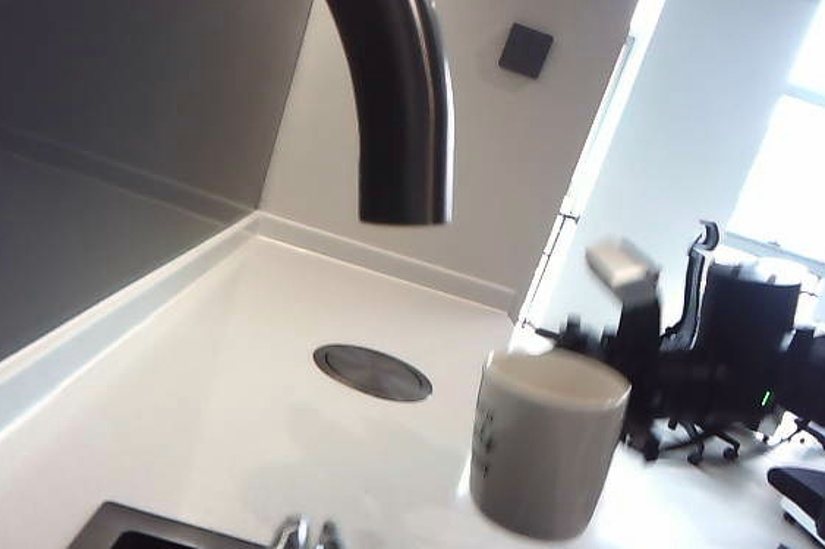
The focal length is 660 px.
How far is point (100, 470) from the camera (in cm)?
52.2
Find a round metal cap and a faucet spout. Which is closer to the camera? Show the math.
Round metal cap: at (374, 371), depth ~ 89.8 cm
Faucet spout: at (394, 73), depth ~ 14.6 cm
Depths: 14.6 < 89.8
Closer to the camera: faucet spout
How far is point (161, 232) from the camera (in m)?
0.835
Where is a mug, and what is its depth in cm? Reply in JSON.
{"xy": [545, 442], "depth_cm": 37.5}
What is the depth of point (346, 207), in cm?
139.6
